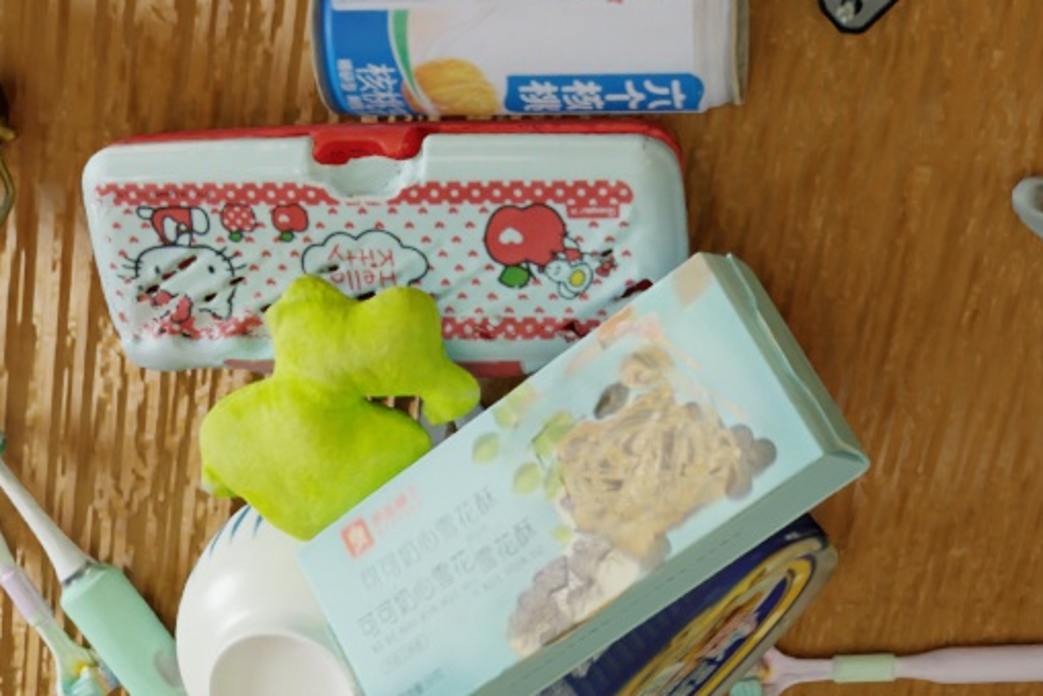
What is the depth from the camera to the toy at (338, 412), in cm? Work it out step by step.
Edges: (211, 493), (432, 297)
Real size parallel to the image plane ≈ 9.7 cm
Size in the image = √((432 - 211)² + (493 - 297)²) = 295 px
Focal length ≈ 1880 px
Distance from the camera = focal length · real size / size in the image = 1880 · 9.7 / 295 = 61.8 cm
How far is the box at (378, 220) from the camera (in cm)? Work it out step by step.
Edges: (92, 246), (690, 246)
Real size parallel to the image plane ≈ 19.8 cm
Size in the image = 690 - 92 = 598 px
Distance from the camera = focal length · real size / size in the image = 1880 · 19.8 / 598 = 62.2 cm
